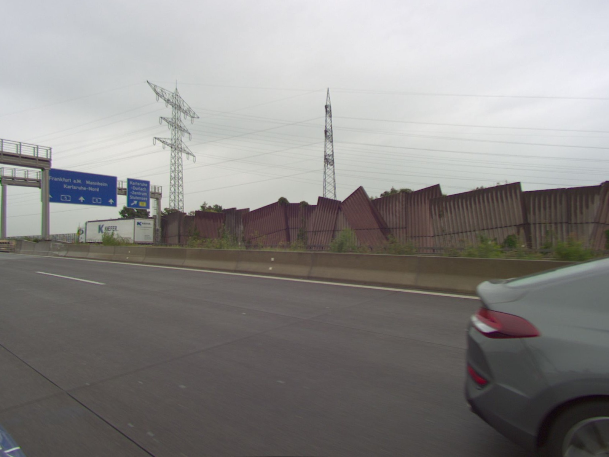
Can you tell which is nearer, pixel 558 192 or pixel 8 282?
pixel 8 282

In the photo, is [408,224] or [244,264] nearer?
[244,264]

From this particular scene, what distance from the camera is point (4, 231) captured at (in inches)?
1599

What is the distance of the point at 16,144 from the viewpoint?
30.4 metres

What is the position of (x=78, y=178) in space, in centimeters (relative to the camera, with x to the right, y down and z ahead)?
(-2878, -616, 4676)

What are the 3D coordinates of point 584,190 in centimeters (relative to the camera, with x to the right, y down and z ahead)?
(1808, -236, 2567)

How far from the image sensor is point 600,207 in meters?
25.0

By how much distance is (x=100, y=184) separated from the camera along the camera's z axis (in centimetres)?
4891

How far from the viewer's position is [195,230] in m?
51.3

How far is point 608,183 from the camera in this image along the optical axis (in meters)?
24.8

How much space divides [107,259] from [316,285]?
15623 millimetres

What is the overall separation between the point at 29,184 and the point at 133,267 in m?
36.1

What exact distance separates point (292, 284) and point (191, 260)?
7.12 metres

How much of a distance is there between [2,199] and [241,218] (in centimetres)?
2668

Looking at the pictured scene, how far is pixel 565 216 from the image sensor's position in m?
26.2

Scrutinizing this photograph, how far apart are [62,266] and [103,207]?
34688 mm

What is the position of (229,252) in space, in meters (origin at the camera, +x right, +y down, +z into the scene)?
(-2.94, 0.92, 14.76)

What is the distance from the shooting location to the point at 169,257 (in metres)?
17.3

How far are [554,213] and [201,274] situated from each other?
24544 millimetres

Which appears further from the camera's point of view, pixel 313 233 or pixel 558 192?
pixel 313 233

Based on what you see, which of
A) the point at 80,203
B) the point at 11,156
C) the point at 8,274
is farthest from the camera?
the point at 80,203

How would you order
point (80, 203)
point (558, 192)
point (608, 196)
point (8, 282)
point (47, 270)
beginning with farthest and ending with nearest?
point (80, 203) → point (558, 192) → point (608, 196) → point (47, 270) → point (8, 282)

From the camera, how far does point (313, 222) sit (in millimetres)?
38839
